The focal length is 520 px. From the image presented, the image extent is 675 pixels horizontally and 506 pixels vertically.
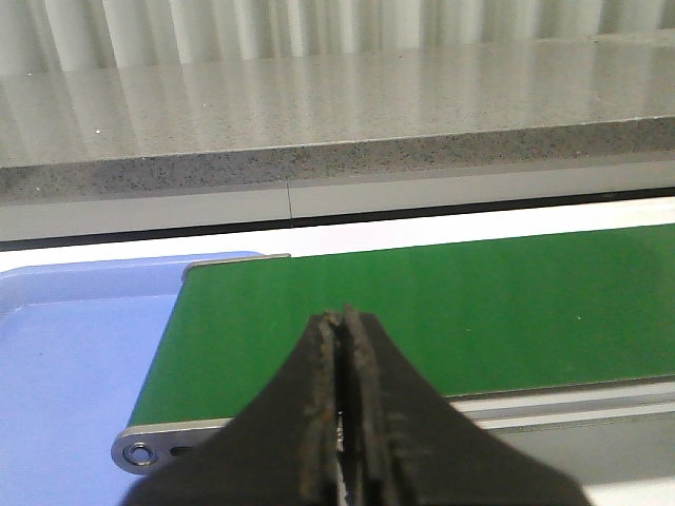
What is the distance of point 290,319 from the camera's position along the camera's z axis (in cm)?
31.6

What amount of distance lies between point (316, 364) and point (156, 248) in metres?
0.50

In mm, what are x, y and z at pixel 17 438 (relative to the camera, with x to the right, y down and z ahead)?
(-204, 132, 330)

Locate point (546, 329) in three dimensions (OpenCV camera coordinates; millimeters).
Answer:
(116, 56, 291)

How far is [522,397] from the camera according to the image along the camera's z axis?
0.25 metres

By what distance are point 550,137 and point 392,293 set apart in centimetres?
31.3

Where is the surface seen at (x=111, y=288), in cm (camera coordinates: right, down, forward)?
(-20.2, 5.2, 46.3)

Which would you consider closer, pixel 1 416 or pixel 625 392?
pixel 625 392

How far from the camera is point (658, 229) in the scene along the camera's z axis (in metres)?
0.38

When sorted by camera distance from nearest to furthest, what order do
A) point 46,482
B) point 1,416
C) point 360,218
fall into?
point 46,482 → point 1,416 → point 360,218

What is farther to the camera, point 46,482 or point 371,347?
point 46,482

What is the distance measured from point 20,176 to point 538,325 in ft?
1.68

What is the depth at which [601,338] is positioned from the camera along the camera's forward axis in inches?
11.04

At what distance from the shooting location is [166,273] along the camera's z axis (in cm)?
46.1

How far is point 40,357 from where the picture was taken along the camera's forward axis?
0.40 meters

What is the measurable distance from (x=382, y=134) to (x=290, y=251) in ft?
0.52

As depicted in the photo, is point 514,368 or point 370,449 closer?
point 370,449

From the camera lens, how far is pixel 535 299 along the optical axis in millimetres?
315

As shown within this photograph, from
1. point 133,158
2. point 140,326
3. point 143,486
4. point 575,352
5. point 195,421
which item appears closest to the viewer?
point 143,486

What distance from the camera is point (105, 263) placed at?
468mm

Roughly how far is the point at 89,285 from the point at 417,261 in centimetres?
29.5

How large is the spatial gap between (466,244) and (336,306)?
0.12 meters

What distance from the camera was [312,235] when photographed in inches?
21.82
